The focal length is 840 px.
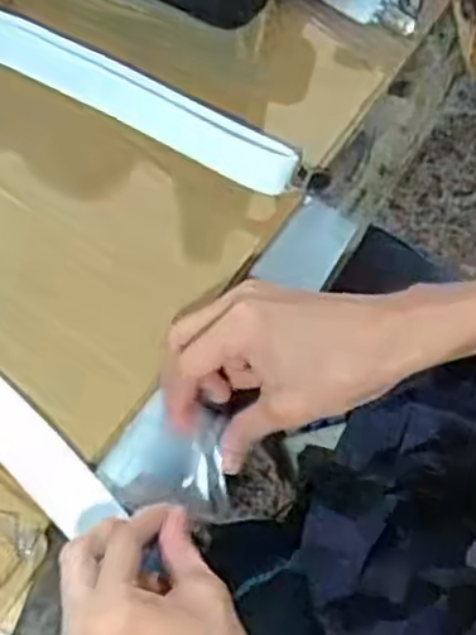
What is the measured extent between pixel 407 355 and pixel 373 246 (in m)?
0.255

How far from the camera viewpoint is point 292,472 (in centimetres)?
59.7

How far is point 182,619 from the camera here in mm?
368

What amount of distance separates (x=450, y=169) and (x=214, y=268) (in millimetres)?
995

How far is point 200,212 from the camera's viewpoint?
0.488 meters

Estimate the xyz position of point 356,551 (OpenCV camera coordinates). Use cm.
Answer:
(7.2, 14.2, 51.2)

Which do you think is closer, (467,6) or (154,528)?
(154,528)

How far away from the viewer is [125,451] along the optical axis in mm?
457

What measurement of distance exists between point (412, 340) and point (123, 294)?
17.1 centimetres

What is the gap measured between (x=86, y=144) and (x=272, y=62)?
4.82 inches

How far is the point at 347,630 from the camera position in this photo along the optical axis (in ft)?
1.597

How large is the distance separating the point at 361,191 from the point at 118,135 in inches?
6.08

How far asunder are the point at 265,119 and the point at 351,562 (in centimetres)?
27.9

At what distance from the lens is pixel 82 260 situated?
0.487 meters

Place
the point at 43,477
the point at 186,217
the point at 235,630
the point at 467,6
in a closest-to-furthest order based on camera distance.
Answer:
the point at 235,630, the point at 43,477, the point at 186,217, the point at 467,6

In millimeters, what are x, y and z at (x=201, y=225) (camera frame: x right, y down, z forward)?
(-21, -54, 488)

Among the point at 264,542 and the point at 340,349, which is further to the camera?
the point at 264,542

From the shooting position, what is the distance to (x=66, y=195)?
494 millimetres

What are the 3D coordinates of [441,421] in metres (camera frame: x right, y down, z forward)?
(0.125, 0.064, 0.516)

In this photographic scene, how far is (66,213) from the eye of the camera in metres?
0.492

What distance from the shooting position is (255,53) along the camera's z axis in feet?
1.636

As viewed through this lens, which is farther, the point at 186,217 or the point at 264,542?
the point at 264,542

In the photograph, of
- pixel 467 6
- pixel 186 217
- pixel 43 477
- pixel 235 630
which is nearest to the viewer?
pixel 235 630
